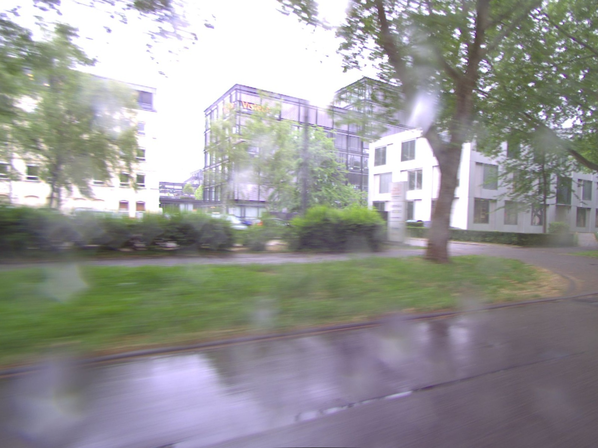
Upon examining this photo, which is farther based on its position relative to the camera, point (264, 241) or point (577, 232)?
point (577, 232)

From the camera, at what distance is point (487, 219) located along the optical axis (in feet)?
122

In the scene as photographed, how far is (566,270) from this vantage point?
1200 centimetres

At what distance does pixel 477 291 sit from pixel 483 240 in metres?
17.3

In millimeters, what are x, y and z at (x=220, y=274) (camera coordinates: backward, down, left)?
(-8022, 1053, 1679)

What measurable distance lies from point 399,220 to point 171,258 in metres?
11.6

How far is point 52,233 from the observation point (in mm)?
11466

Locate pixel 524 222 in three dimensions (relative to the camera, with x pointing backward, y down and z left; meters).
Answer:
(-39.97, -0.14, -25.36)

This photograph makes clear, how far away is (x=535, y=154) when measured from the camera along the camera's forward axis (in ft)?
90.1

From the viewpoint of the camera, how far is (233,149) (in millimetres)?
34696

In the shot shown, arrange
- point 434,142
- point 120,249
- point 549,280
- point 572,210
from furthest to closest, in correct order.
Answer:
1. point 572,210
2. point 120,249
3. point 434,142
4. point 549,280

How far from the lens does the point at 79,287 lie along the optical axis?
22.6ft

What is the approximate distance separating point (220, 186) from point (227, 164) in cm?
318

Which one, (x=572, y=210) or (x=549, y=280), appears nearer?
(x=549, y=280)

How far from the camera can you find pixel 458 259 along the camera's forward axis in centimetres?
1211

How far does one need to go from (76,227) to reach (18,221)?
1400 millimetres

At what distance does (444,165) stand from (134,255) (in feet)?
34.4

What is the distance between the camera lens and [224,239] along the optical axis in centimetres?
1401

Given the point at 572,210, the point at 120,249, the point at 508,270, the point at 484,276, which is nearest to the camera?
the point at 484,276

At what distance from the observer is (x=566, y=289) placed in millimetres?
9056

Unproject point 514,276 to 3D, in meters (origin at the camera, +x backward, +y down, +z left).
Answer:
(-10.03, 1.42, -6.08)

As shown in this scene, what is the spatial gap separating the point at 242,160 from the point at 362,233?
19263 mm

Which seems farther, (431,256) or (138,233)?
(138,233)
